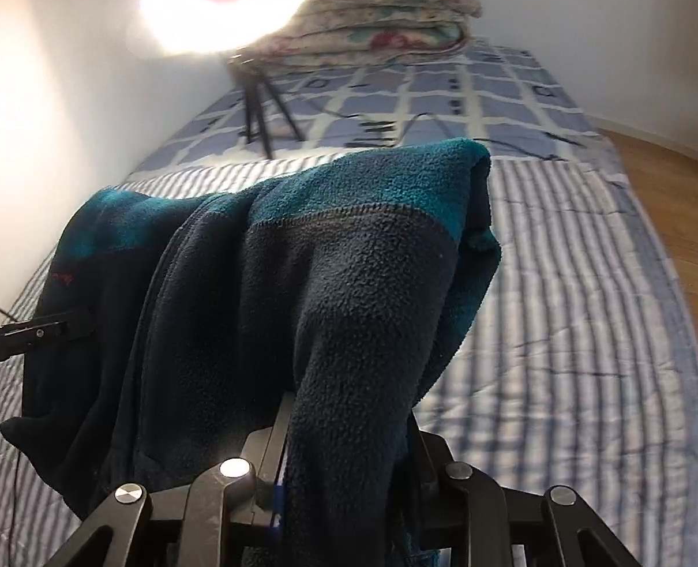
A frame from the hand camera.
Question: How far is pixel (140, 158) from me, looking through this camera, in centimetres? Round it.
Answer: 71

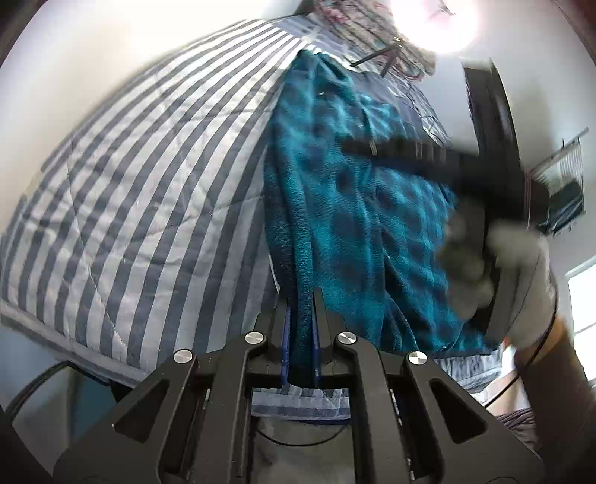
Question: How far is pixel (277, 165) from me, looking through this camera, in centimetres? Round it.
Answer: 18

